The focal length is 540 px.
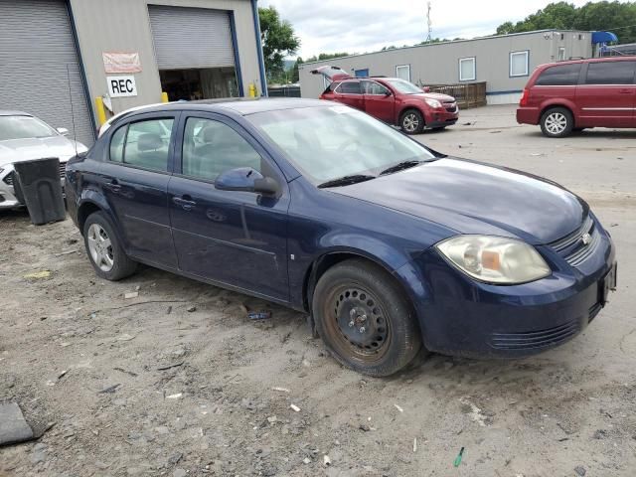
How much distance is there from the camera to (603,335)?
355 cm

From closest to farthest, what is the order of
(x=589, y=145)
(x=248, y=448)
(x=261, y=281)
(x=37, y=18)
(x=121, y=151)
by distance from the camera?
(x=248, y=448) < (x=261, y=281) < (x=121, y=151) < (x=589, y=145) < (x=37, y=18)

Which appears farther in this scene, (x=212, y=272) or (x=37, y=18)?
(x=37, y=18)

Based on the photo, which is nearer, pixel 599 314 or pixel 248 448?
pixel 248 448

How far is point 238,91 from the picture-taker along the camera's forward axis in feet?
65.2

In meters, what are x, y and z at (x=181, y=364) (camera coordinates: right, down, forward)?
(-0.92, 0.85, 3.64)

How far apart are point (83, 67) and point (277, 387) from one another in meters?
14.3

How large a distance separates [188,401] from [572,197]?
2770 mm

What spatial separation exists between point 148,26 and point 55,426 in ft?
51.1

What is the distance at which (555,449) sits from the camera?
258 cm

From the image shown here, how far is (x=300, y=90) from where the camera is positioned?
36.4 m

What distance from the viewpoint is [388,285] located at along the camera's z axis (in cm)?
304

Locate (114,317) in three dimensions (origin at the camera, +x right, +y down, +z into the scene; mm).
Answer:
(-1682, 654, 4480)

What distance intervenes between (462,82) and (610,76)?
17.8 meters

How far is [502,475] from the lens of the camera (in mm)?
2451

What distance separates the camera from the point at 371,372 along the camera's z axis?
3.27 m

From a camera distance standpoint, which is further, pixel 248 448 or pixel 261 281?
pixel 261 281

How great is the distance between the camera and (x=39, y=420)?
309 cm

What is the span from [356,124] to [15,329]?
3.21 meters

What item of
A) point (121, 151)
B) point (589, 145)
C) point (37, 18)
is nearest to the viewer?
point (121, 151)

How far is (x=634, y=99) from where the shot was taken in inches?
457

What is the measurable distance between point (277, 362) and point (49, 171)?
19.1ft

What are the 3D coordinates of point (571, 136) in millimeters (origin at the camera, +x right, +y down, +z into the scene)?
(6058, -2430, 12914)
